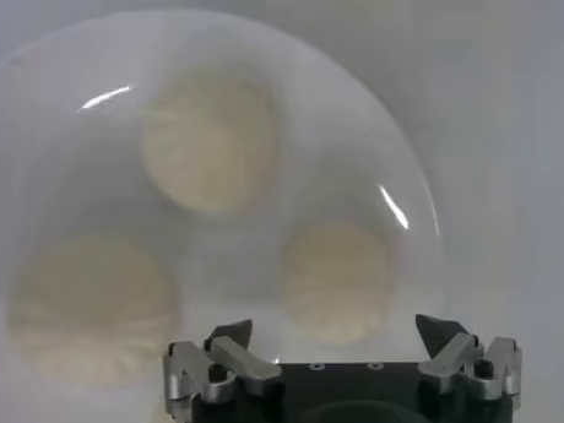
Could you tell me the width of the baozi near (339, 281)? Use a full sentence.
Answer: Measured across, the baozi near (339, 281) comes to 79 millimetres.
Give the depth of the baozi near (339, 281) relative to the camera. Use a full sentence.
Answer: The camera depth at the baozi near (339, 281) is 284 millimetres.
